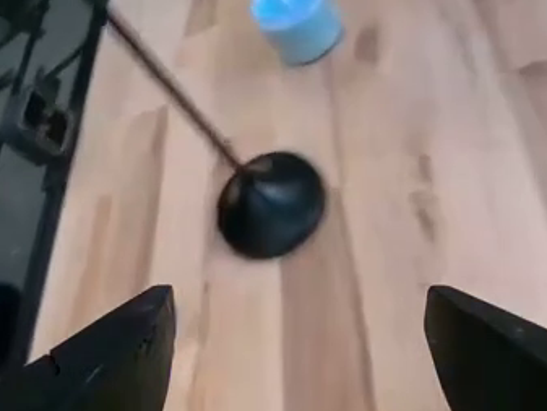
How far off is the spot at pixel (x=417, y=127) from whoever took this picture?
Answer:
29.4 centimetres.
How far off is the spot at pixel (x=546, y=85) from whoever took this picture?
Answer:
27.1 centimetres.
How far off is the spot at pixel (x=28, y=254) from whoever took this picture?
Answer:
39.9 centimetres.
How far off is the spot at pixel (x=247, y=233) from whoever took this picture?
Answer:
30.0 centimetres.
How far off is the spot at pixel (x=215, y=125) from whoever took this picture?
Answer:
37.4 centimetres.
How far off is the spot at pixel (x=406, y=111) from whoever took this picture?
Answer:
30.3 centimetres.
